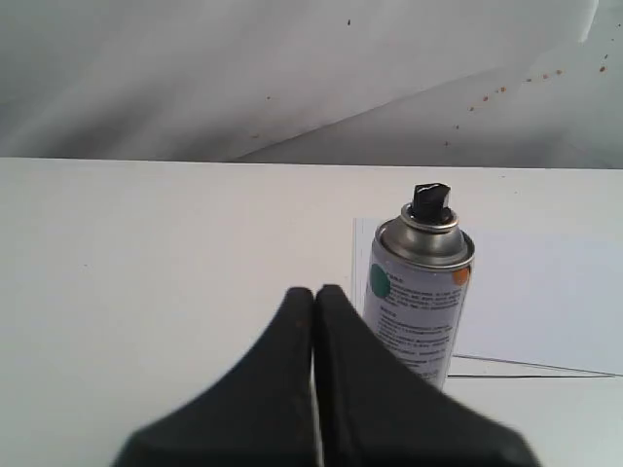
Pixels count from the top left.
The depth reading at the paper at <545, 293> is 18.3 inches.
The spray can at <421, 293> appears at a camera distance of 10.6 inches.
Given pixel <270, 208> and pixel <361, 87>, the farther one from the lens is pixel <361, 87>.
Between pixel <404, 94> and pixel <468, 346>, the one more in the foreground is pixel <468, 346>.
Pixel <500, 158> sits 33.5 inches from the camera.
